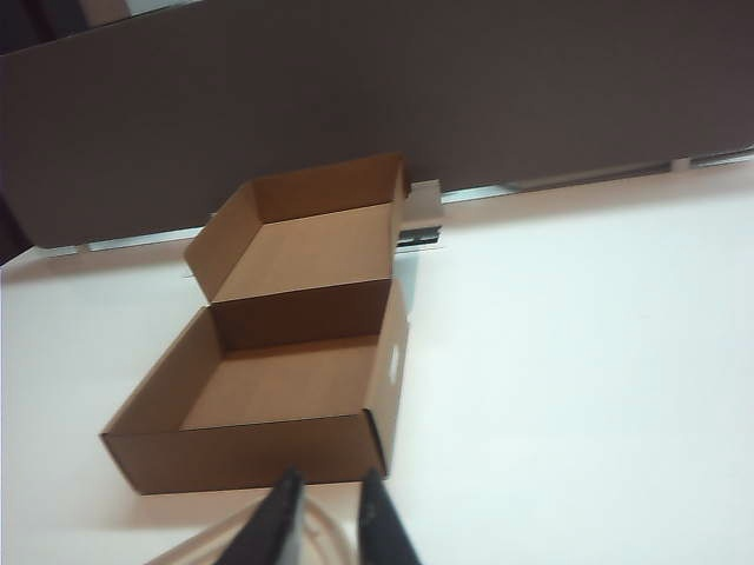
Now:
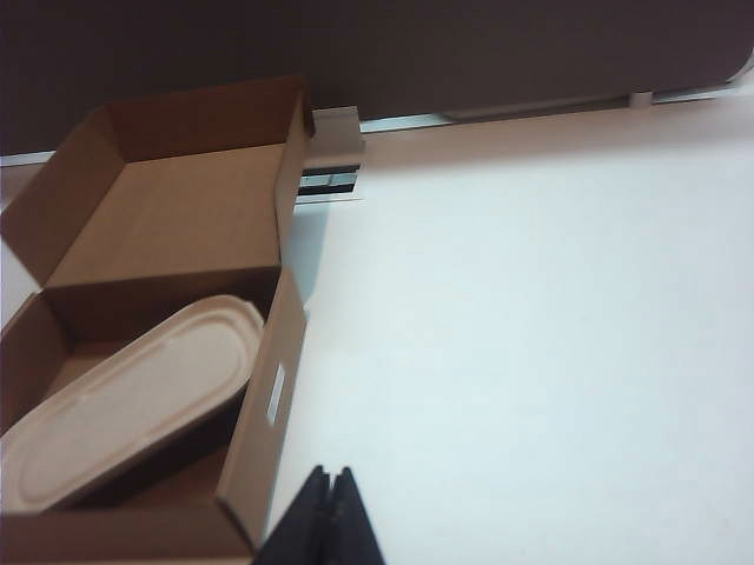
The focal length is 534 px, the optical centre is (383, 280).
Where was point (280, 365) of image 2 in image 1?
[395, 346]
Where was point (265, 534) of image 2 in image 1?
[391, 462]
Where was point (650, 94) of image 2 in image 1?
[689, 160]
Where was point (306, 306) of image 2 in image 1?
[408, 318]
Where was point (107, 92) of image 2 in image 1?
[242, 179]
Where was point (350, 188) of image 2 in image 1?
[435, 241]
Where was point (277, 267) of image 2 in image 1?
[389, 279]
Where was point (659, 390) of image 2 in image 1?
[707, 359]
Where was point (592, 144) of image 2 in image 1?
[640, 199]
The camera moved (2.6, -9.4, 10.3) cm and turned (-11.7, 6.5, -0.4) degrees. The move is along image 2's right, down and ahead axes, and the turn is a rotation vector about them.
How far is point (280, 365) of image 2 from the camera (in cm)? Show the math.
Match in image 1: (395, 346)
Lens distortion: small
Without the rotation = (395, 346) rotated by (11.7, -6.5, 0.4) degrees = (334, 236)
Shift in y = 236 - 365 = -129 px
Pixels from centre = 236 - 280 = -44 px
Depth = (focal length * move down - pixels from centre * move ahead) / shift = (534 * (-9.4) - (-44) * 10.3) / (-129) = (-5019.6 - (-453.2)) / (-129) = -4566.4 / (-129) = 35.4 cm
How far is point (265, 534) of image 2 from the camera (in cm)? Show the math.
Match in image 1: (391, 462)
Lens distortion: small
Without the rotation = (391, 462) rotated by (11.7, -6.5, 0.4) degrees = (330, 347)
Shift in y = 347 - 534 = -187 px
Pixels from centre = 347 - 280 = 67 px
Depth = (focal length * move down - pixels from centre * move ahead) / shift = (534 * (-9.4) - 67 * 10.3) / (-187) = (-5019.6 - 690.1) / (-187) = -5709.7 / (-187) = 30.5 cm
